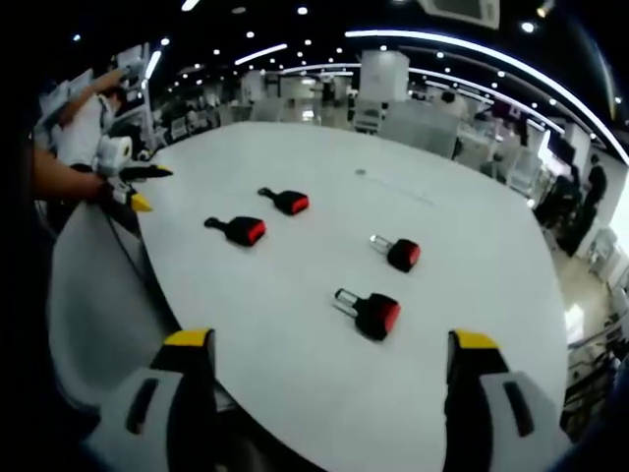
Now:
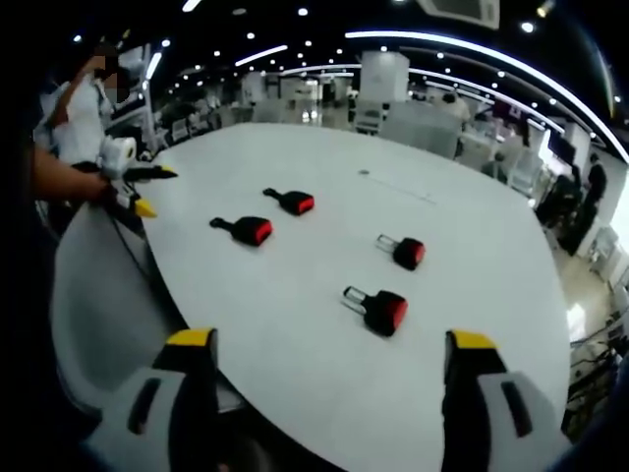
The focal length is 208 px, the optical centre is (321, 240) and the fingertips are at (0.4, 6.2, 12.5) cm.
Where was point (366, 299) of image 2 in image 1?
[357, 302]
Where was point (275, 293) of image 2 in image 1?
[268, 294]
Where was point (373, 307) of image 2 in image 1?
[366, 309]
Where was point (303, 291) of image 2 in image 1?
[295, 293]
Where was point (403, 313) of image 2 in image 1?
[395, 316]
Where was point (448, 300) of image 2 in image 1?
[444, 302]
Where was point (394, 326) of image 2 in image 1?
[386, 330]
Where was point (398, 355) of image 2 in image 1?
[392, 359]
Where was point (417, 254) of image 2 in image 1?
[412, 255]
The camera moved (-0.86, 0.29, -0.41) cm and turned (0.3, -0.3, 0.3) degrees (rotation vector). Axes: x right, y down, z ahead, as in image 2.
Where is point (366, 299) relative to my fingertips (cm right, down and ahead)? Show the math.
Match in image 1: (357, 302)
Lens distortion: small
Corrected for the turn = (357, 302) rotated by (-0.3, 0.3, -0.3) degrees = (359, 303)
Shift in x = 359 − 366 = -7 px, too small to triangulate
Estimated depth ≈ 26.3 cm
Right of the camera ≈ 5.9 cm
Down from the camera ≈ 7.8 cm
Offset = (right, down, depth) − fingertips = (5.9, 7.8, 26.3) − (0.4, 6.2, 12.5) = (5.5, 1.6, 13.8) cm
Would the fingertips close on that exact spot? no
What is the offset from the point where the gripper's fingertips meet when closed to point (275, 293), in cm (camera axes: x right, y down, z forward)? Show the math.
Match in image 1: (268, 294)
Lens distortion: small
Corrected for the turn = (268, 294) rotated by (-0.3, 0.3, -0.3) degrees = (269, 295)
Shift in x = 269 − 275 = -6 px, too small to triangulate
Estimated depth ≈ 28.3 cm
Right of the camera ≈ -6.5 cm
Down from the camera ≈ 7.6 cm
Offset = (right, down, depth) − fingertips = (-6.5, 7.6, 28.3) − (0.4, 6.2, 12.5) = (-6.9, 1.4, 15.8) cm
Would the fingertips close on that exact spot? no
